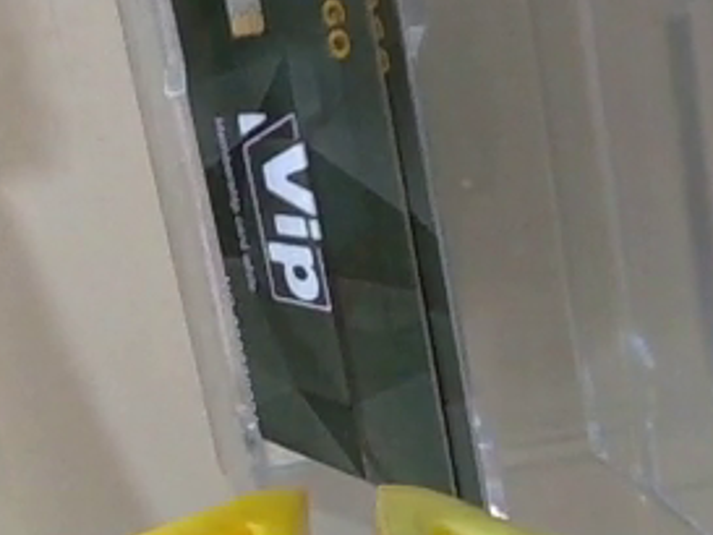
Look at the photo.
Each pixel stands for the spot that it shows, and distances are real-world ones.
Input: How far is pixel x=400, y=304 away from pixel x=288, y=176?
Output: Approximately 0.025m.
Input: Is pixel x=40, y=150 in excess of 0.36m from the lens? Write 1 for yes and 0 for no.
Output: 0
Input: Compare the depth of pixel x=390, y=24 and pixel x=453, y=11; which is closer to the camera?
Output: Pixel x=390, y=24.
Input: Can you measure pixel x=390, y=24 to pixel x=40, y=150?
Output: Approximately 0.078m.
